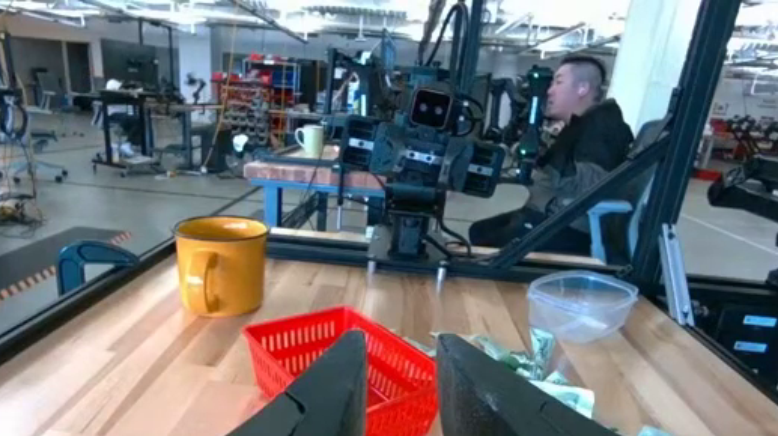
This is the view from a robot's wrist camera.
Query: What is the remaining forward travel for the fingers to reach the small square red plastic bin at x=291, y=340, in cm? Digits only.
Result: 30.1
Query: Tell me if the small square red plastic bin is further right than the fingers. (yes/no)
Result: No
